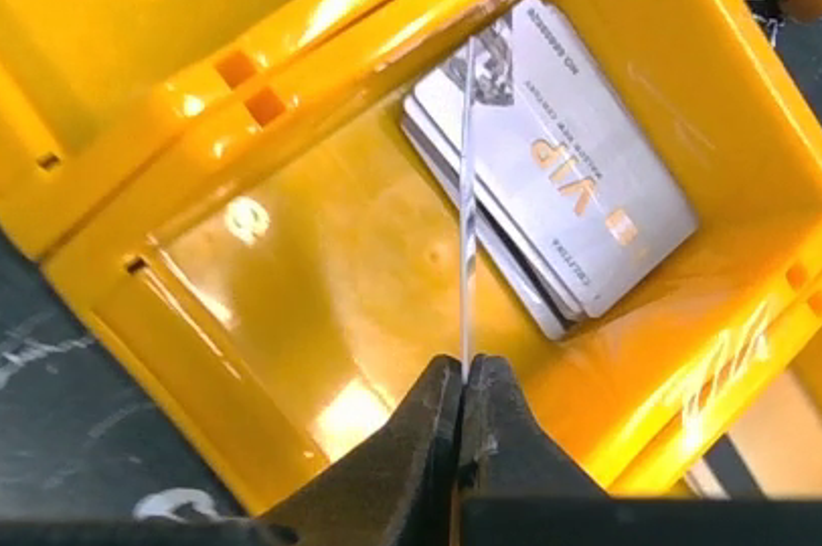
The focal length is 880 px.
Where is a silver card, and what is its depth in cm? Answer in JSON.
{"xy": [576, 178], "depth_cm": 27.8}
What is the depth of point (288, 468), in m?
0.214
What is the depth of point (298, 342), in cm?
25.7
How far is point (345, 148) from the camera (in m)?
0.266
